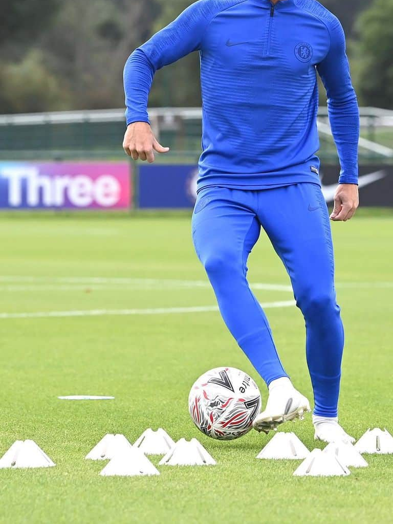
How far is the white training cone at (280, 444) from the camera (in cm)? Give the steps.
Edge pixels: (259, 453), (309, 453)
True span ~ 20.8 cm
Apparent span = 309 - 259 = 50 px
Focal length ~ 2800 px
Depth = focal length * true span / apparent span = 2800 * 20.8 / 50 = 1164.8 cm
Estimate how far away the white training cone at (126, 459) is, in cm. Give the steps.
Edge pixels: (99, 474), (159, 471)
True span ~ 22.5 cm
Apparent span = sqrt((159 - 99)**2 + (474 - 471)**2) = 60 px
Depth = focal length * true span / apparent span = 2800 * 22.5 / 60 = 1050.0 cm
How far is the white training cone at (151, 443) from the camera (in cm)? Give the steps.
Edge pixels: (142, 433), (167, 453)
True span ~ 13.1 cm
Apparent span = sqrt((167 - 142)**2 + (453 - 433)**2) = 32 px
Depth = focal length * true span / apparent span = 2800 * 13.1 / 32 = 1146.2 cm
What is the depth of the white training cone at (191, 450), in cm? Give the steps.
Edge pixels: (159, 462), (216, 462)
True span ~ 22.8 cm
Apparent span = 216 - 159 = 57 px
Depth = focal length * true span / apparent span = 2800 * 22.8 / 57 = 1120.0 cm
